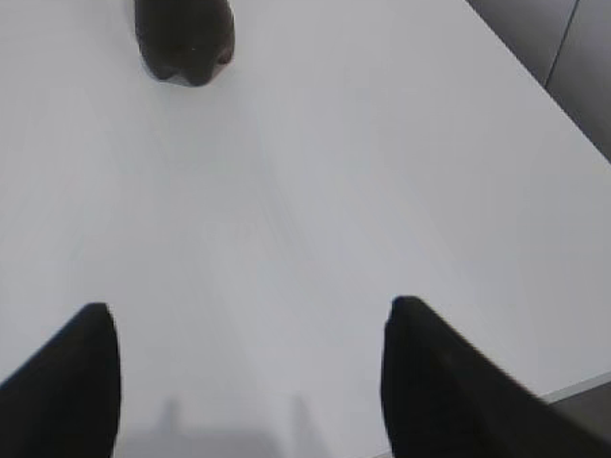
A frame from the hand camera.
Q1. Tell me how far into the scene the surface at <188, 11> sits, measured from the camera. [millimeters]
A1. About 376mm.

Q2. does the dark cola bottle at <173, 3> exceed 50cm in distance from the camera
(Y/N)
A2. N.

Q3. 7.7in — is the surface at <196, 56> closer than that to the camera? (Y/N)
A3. N.

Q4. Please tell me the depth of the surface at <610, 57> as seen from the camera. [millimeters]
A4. About 423mm.

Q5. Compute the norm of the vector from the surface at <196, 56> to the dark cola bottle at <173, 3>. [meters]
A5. About 0.036m.

